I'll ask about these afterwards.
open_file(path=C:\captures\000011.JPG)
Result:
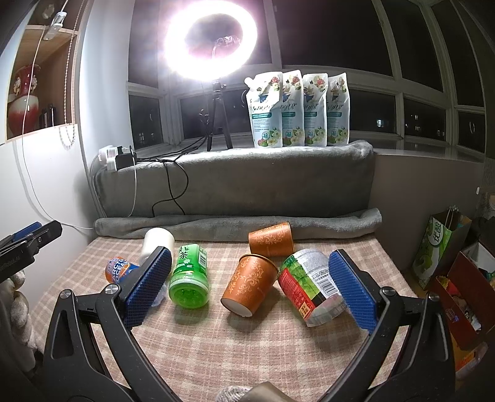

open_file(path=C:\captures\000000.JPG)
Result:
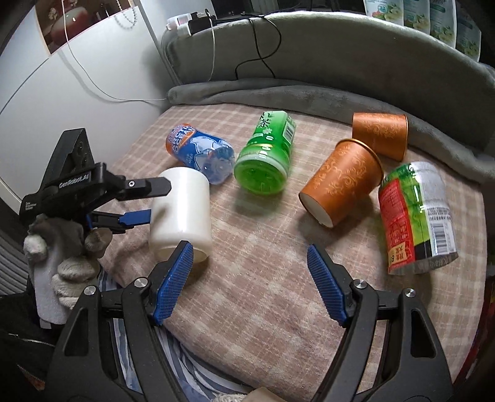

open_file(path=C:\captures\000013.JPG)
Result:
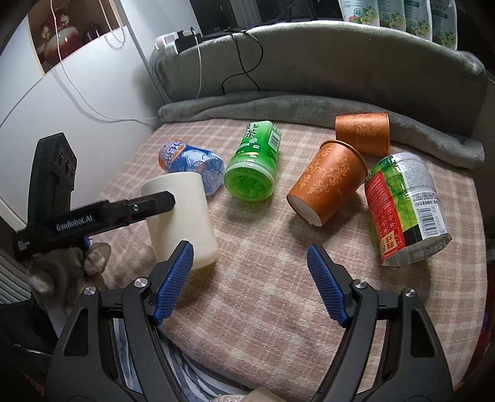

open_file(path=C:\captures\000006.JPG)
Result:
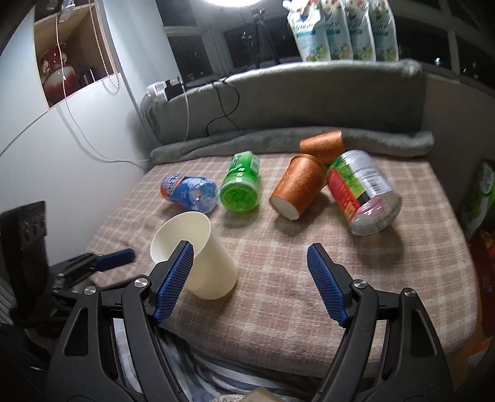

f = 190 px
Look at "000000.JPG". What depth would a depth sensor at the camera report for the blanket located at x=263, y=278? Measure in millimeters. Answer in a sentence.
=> The blanket located at x=263, y=278 sits about 185 mm away.
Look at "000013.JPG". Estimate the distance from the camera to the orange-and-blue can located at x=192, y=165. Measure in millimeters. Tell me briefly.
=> 246 mm, roughly.
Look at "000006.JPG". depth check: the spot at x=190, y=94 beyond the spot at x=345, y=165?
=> yes
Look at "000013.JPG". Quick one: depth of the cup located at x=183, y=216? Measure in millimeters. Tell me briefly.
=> Around 168 mm.
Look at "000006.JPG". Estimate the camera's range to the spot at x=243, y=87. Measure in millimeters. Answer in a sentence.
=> It's 410 mm away.
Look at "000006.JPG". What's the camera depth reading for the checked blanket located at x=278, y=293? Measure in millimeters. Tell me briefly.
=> Estimated at 200 mm.
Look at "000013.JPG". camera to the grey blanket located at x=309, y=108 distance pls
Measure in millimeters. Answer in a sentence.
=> The grey blanket located at x=309, y=108 sits about 315 mm away.
